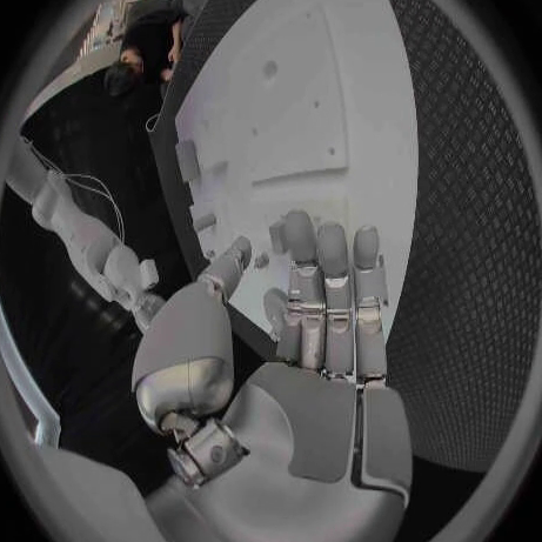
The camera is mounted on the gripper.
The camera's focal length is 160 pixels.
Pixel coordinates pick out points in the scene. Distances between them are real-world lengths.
**Question:** How distant is the spot at pixel (278, 248) from the spot at pixel (278, 232)?
**Answer:** Straight line: 0.5 inches.

**Question:** Is the camera closer to the spot at pixel (372, 213) than to the spot at pixel (278, 248)?
**Answer:** Yep

**Question:** Camera distance of the spot at pixel (278, 232)?
**Answer:** Close to 5.6 inches.

**Question:** Tell me the distance between the camera and the spot at pixel (369, 214).
**Answer:** It's 4.2 inches away.

**Question:** What's the range from the camera to the spot at pixel (241, 322)?
**Answer:** 15.2 inches.

**Question:** Figure out whether the spot at pixel (139, 294) or the spot at pixel (156, 147) is nearer the camera.
**Answer:** The spot at pixel (139, 294), I think.

**Question:** Estimate the true distance between the spot at pixel (156, 147) and the spot at pixel (241, 322).
**Answer:** Approximately 20.1 inches.

